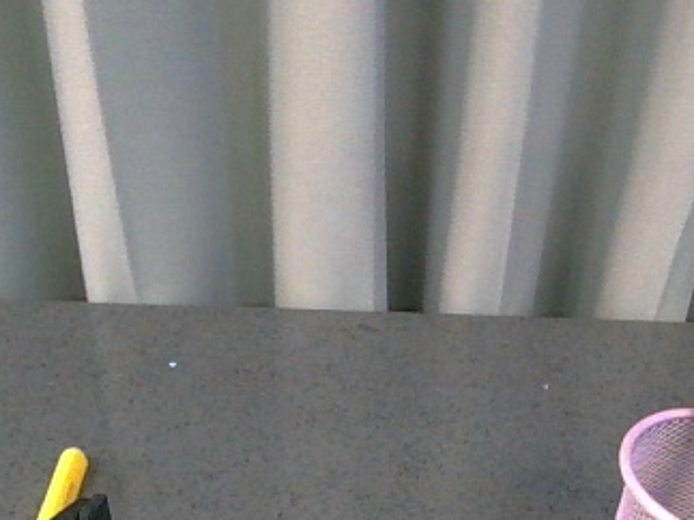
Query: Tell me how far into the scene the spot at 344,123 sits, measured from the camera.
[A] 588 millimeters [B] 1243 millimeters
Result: A
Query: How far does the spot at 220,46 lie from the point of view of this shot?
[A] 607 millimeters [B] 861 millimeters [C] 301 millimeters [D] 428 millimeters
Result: A
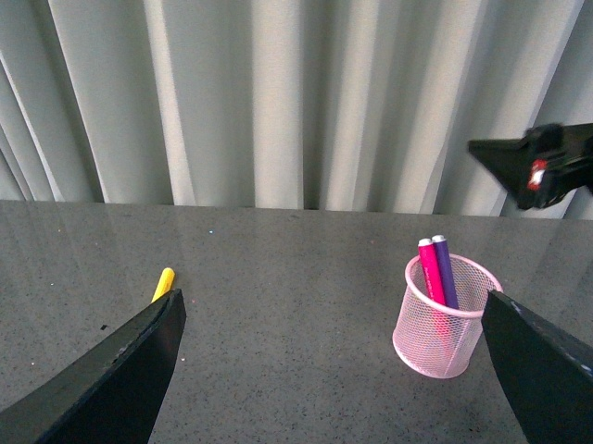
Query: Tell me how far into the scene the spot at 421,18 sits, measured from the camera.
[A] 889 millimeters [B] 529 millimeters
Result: B
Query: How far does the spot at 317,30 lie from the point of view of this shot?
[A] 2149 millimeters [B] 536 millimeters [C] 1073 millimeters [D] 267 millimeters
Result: B
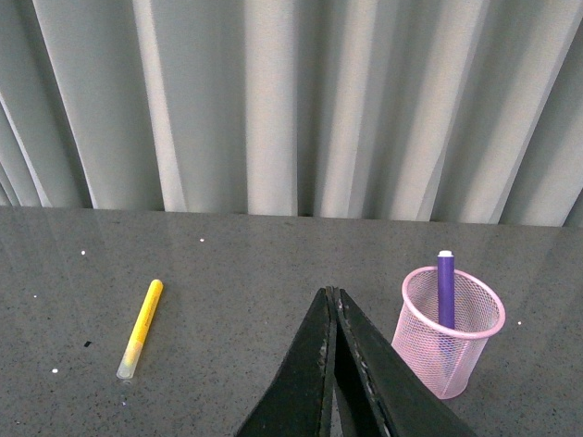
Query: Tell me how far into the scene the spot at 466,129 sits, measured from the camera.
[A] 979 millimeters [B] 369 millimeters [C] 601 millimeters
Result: C
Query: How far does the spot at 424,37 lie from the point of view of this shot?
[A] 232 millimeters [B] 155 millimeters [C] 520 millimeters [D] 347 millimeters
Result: C
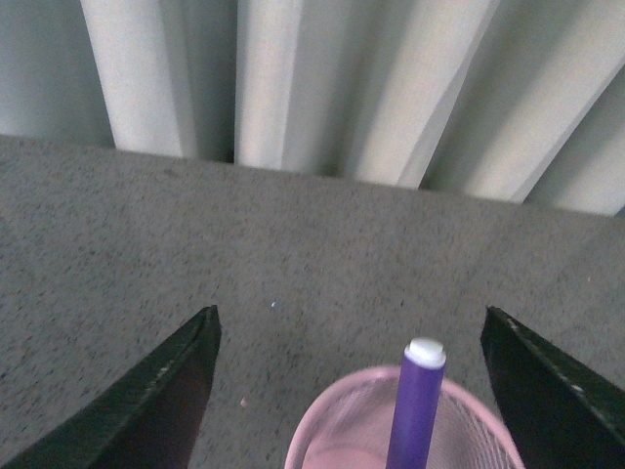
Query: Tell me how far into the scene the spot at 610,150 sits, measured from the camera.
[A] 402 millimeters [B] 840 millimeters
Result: A
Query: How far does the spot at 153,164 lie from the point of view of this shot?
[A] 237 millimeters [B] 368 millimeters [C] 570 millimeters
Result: B
